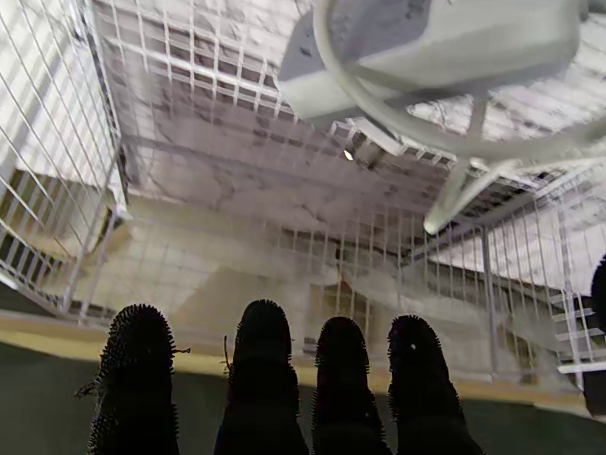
Point x=182, y=421: less than 10 in from camera?
no
Identify the one closer to the camera: point x=441, y=61 or point x=233, y=299.
point x=441, y=61
Give me the depth of point x=587, y=243. Give it in inches.
17.4 in
Determine whether point x=340, y=173 or point x=210, y=323 is closer to the camera.
point x=340, y=173
i need the depth for point x=268, y=162
Give it in inches.
14.8 in
